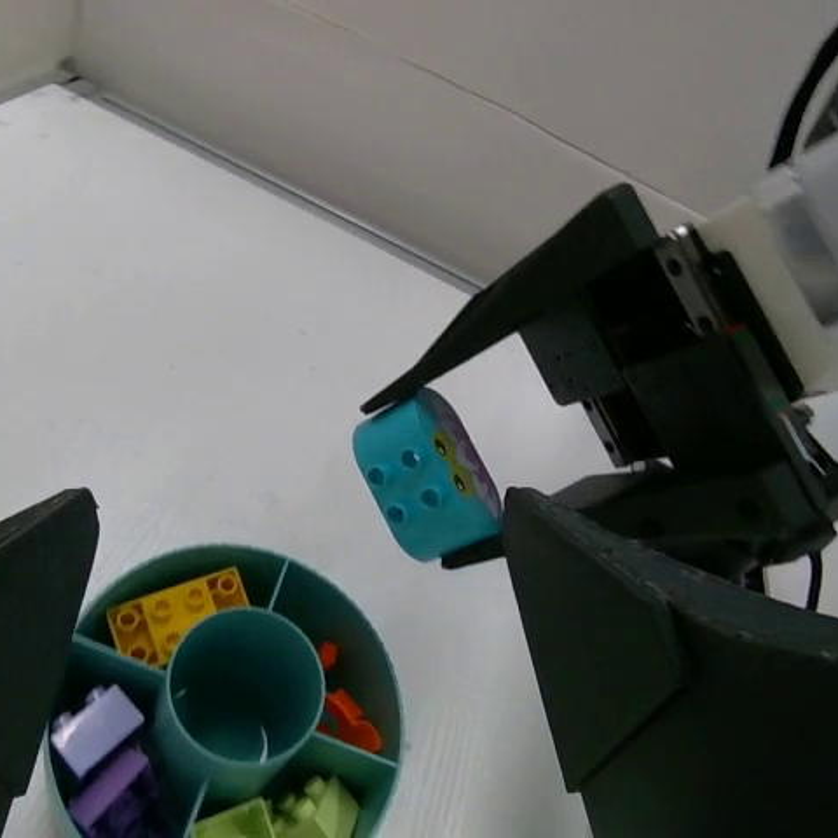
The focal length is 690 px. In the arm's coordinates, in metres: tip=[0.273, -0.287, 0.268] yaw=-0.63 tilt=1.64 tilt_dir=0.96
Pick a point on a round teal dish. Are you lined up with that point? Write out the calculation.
Round teal dish: at (208, 769)
Going straight down, the gripper lands at: (166, 810)
Error right in the picture ≈ 0.005 m
Error up in the picture ≈ -0.011 m (as if seen from straight overhead; perspective puts the point's pixel above the landing spot)
Picture right, in the arm's axes = (cos(yaw), sin(yaw)) = (cos(-0.63), sin(-0.63)) = (0.808, -0.589)
Picture up, in the arm's axes = (-sin(yaw), cos(yaw)) = (0.589, 0.808)
Move = error right * picture right + error up * picture up = 0.005 * (0.808, -0.589) + (-0.011) * (0.589, 0.808) = (-0.002, -0.012) m
Goal = tip + move = (0.273, -0.287) + (-0.002, -0.012) = (0.271, -0.299) m
Distance to move = sqrt((-0.002)^2 + (-0.012)^2) = 0.012 m
Lined up (within 0.02 m)? 0.012 < 0.02, so yes
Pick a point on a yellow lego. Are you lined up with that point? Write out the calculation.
Yellow lego: at (151, 624)
Going straight down, the gripper lands at: (166, 810)
Error right in the picture ≈ -0.023 m
Error up in the picture ≈ 0.057 m
Picture right, in the arm's axes = (cos(yaw), sin(yaw)) = (cos(-0.63), sin(-0.63)) = (0.808, -0.589)
Picture up, in the arm's axes = (-sin(yaw), cos(yaw)) = (0.589, 0.808)
Move = error right * picture right + error up * picture up = -0.023 * (0.808, -0.589) + 0.057 * (0.589, 0.808) = (0.015, 0.060) m
Goal = tip + move = (0.273, -0.287) + (0.015, 0.060) = (0.288, -0.227) m
Distance to move = sqrt(0.015^2 + 0.060^2) = 0.062 m
Lined up (within 0.02 m)? 0.062 >= 0.02, so no
